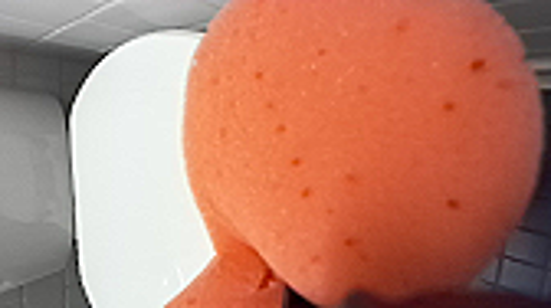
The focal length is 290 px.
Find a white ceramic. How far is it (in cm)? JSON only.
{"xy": [34, 185], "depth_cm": 46.4}
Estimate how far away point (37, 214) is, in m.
0.474
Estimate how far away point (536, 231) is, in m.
0.418
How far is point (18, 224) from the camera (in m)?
0.459
